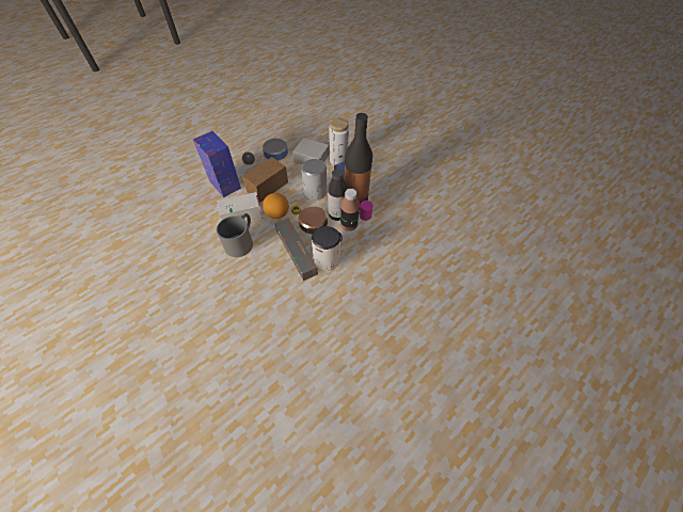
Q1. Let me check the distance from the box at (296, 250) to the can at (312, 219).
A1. 11.8 centimeters.

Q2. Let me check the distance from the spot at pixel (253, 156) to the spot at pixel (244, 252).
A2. 38.0 centimeters.

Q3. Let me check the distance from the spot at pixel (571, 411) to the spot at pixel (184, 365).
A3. 87.3 centimeters.

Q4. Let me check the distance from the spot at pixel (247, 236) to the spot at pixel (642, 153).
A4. 141.8 centimeters.

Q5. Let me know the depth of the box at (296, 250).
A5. 94.8 centimeters.

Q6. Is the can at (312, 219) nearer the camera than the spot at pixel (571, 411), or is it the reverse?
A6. The spot at pixel (571, 411).

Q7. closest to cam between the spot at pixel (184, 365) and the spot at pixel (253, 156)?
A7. The spot at pixel (184, 365).

